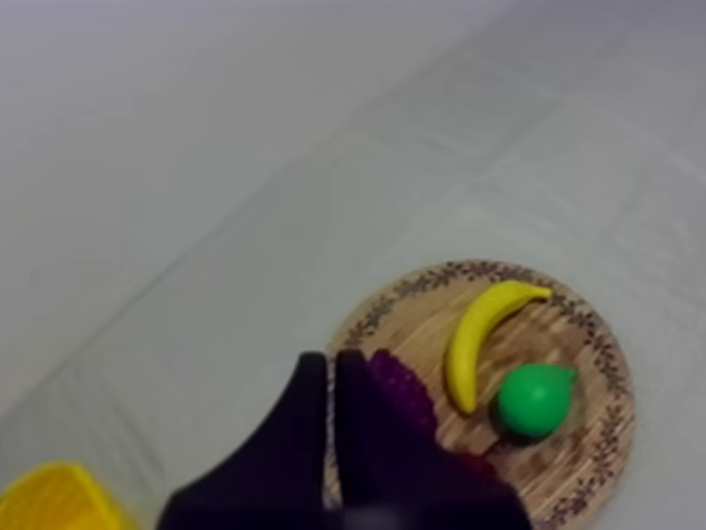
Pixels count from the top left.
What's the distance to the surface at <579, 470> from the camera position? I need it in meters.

0.462

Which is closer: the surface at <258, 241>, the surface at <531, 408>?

surface at <531, 408>

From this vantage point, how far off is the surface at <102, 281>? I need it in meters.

0.616

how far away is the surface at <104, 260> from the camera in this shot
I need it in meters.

0.606

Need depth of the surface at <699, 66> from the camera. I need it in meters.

0.751

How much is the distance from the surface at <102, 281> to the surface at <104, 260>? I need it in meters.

0.029

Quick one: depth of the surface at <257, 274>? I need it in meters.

0.661

